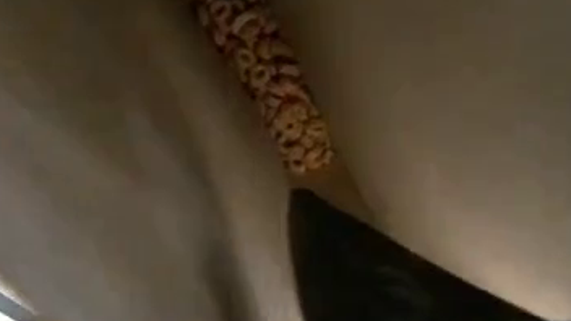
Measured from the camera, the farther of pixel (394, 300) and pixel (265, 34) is pixel (265, 34).
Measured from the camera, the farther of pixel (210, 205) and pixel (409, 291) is pixel (210, 205).
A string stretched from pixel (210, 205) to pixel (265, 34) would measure 0.081 m.
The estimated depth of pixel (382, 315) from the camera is 0.071 m.
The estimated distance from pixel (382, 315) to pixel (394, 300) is 0.005 m.
